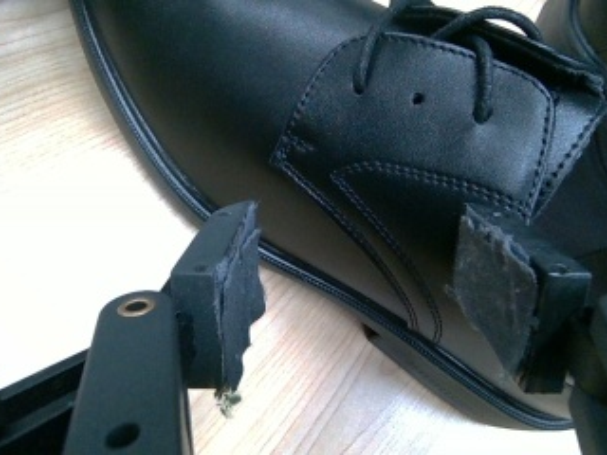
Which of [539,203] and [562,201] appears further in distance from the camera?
[562,201]

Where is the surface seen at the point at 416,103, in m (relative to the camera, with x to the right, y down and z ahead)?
(0.033, -0.037, 0.120)

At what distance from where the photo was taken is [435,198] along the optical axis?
10.1 cm

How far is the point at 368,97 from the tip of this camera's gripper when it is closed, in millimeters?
43

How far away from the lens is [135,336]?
6.4 cm

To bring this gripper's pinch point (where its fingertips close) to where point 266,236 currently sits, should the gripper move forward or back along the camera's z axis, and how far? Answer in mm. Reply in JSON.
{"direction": "forward", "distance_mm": 45}

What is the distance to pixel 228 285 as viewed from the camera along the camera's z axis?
0.255 ft

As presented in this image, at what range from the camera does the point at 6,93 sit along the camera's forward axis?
16.4cm

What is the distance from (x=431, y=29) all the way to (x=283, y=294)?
11.2 centimetres

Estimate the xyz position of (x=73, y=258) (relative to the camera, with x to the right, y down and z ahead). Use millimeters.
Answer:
(-85, 12, 153)

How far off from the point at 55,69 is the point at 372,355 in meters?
0.179

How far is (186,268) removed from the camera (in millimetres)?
74

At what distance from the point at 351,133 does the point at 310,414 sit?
0.359 feet

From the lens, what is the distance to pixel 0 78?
0.541 ft

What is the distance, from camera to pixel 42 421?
0.202 feet

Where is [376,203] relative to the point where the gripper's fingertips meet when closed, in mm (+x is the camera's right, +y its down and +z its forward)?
(9, -9, 13)

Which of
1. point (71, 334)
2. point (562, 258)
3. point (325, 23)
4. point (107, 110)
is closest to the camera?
point (562, 258)

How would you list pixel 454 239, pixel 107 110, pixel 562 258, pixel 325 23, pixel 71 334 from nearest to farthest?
1. pixel 562 258
2. pixel 454 239
3. pixel 325 23
4. pixel 71 334
5. pixel 107 110

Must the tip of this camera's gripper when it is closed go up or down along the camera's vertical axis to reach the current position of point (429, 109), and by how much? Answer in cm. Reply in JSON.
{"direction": "up", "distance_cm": 3.6}

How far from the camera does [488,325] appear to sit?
0.290 feet

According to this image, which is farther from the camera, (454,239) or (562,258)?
(454,239)

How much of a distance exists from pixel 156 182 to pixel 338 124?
0.086 metres

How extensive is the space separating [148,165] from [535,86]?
137mm

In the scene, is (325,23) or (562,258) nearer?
(562,258)

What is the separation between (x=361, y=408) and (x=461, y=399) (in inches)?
1.62

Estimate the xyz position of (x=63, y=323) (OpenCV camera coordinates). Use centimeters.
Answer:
(-8.4, 3.4, 14.6)

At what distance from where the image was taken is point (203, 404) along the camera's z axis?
0.151 metres
